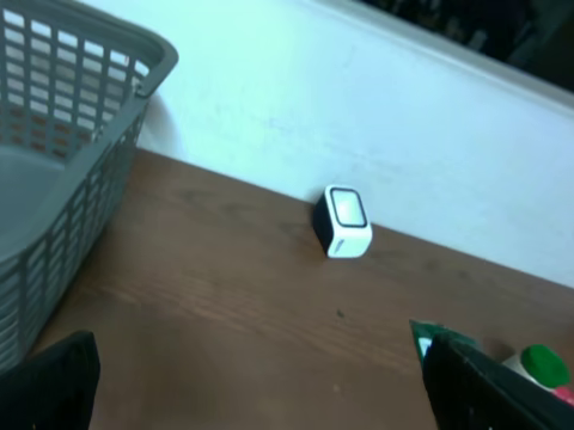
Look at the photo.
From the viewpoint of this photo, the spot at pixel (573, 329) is 88.2 centimetres away.
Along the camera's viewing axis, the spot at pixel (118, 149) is 42.8 centimetres out.
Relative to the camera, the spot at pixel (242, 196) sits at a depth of 77.7 centimetres.
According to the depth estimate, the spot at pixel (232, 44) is 63.6 centimetres from the camera.
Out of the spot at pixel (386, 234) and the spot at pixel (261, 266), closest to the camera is the spot at pixel (261, 266).
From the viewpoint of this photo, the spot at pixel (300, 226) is 78.1 centimetres away.
